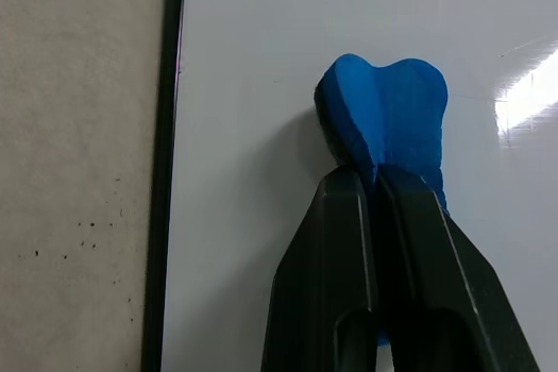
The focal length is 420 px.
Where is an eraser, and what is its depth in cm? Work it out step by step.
Position in the image: (386, 107)
Opposite edges: (323, 129), (441, 132)
Size in the image = sqrt((441 - 323)^2 + (132 - 129)^2) = 118 px
Actual size ≈ 3.0 cm
Depth = focal length * actual size / size in the image = 420 * 3.0 / 118 = 10.7 cm
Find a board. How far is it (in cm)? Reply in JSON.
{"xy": [516, 6], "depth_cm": 13.8}
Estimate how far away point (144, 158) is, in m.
0.120
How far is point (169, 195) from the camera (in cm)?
11.5
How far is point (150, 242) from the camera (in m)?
0.110
